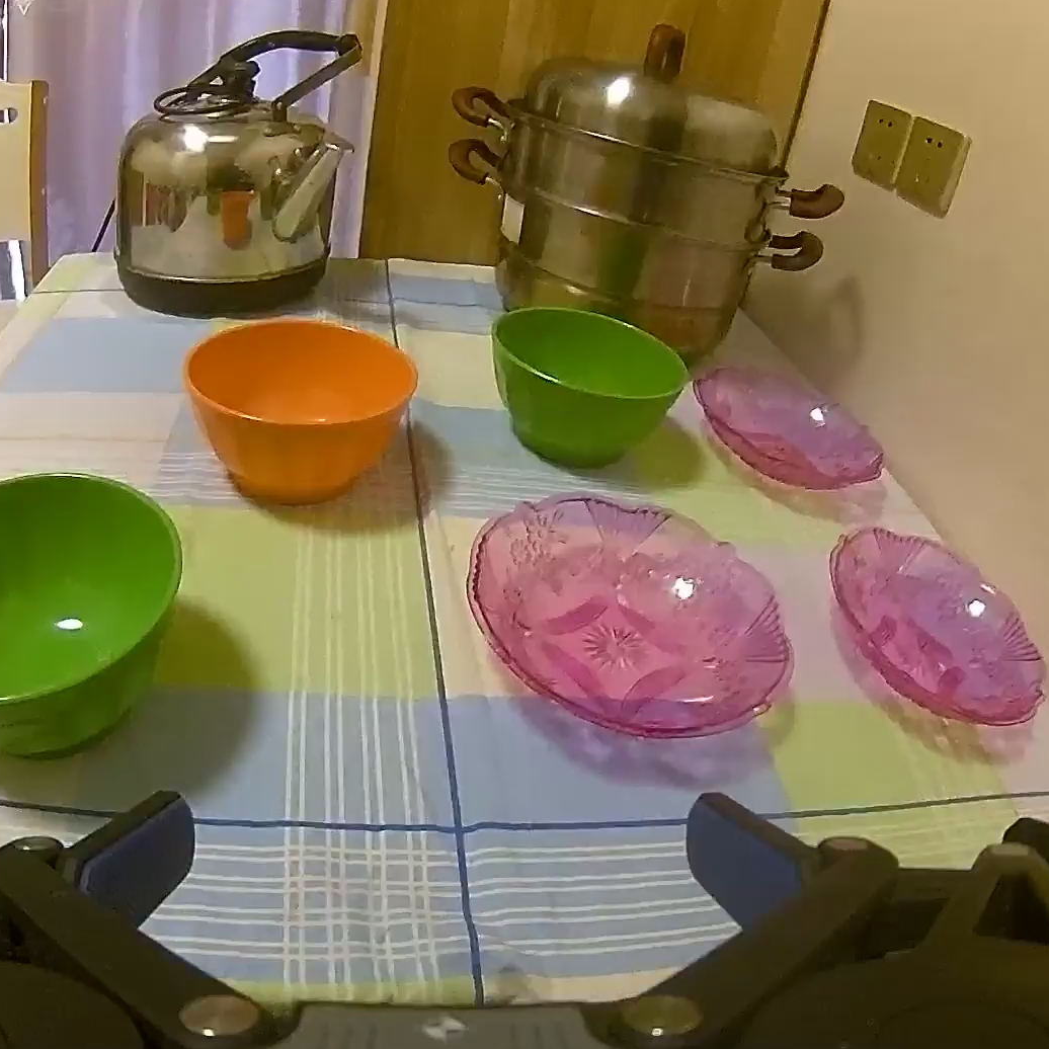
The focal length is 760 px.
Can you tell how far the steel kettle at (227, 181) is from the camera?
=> 0.580 m
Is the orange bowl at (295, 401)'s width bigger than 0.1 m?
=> yes
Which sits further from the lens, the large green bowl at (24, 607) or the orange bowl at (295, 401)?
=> the orange bowl
